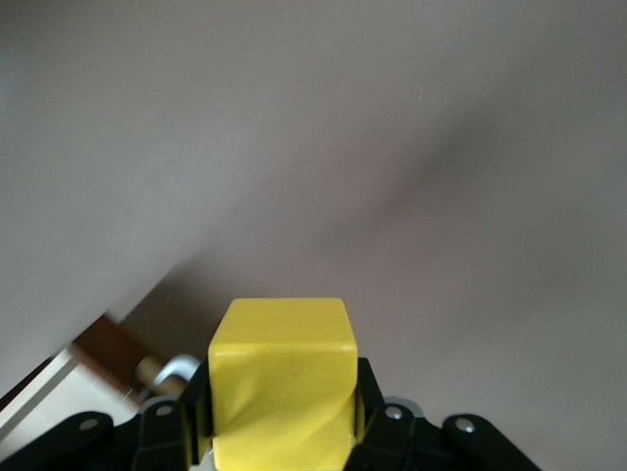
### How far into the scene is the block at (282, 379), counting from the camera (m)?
0.128 meters

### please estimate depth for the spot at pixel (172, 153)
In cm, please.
46.0 centimeters

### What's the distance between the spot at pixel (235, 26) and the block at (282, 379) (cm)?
41.9 centimeters

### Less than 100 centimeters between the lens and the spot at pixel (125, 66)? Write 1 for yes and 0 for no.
1

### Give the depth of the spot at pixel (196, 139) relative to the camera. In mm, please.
458 millimeters

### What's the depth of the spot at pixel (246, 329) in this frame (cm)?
13.9 centimeters

